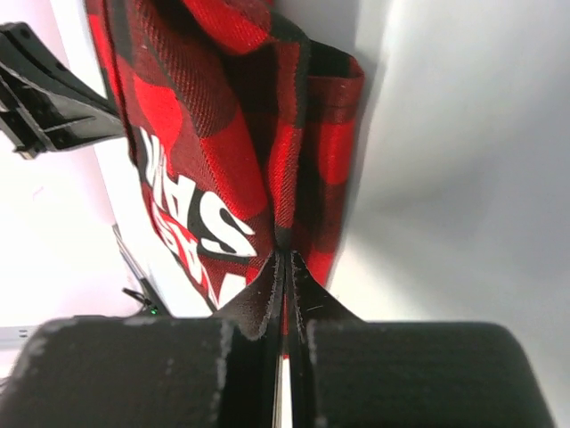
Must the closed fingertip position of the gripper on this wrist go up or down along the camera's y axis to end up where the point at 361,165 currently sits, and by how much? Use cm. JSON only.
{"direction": "up", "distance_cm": 3.4}

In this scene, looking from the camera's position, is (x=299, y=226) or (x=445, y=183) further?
(x=299, y=226)

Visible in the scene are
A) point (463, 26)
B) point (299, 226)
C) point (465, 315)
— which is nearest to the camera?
point (463, 26)

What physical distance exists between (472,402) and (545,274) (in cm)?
9.1

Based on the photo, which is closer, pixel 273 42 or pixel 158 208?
pixel 273 42

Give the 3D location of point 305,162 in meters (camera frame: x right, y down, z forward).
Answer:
(0.007, -0.020, 0.148)

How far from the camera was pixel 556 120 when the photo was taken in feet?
0.283

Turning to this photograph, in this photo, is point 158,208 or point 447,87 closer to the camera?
point 447,87

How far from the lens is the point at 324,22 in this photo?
5.26 inches

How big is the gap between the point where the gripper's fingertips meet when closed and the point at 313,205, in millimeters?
23

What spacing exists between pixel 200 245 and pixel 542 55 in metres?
0.153

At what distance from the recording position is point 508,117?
0.094 m

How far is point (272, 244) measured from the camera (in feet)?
0.488

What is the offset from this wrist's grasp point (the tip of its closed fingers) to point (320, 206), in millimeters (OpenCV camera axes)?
(15, -18, 2)

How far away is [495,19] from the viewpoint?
0.090m

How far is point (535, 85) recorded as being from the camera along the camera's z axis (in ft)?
0.287

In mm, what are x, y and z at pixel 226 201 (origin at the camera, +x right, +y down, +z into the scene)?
(-24, -3, 139)

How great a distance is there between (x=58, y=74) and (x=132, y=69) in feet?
0.663

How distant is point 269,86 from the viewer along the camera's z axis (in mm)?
129

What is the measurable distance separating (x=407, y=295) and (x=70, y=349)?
0.133 m

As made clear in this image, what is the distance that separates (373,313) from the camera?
0.164m

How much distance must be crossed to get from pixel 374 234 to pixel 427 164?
0.040 m

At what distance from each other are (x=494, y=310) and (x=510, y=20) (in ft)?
0.285

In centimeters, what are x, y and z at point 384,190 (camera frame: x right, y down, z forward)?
(3.7, -0.7, 13.5)

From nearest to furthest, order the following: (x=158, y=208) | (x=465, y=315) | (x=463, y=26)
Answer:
(x=463, y=26) < (x=465, y=315) < (x=158, y=208)

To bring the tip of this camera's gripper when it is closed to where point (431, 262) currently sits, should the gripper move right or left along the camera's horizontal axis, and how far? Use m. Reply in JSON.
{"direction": "right", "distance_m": 0.055}

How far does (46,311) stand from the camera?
77.8cm
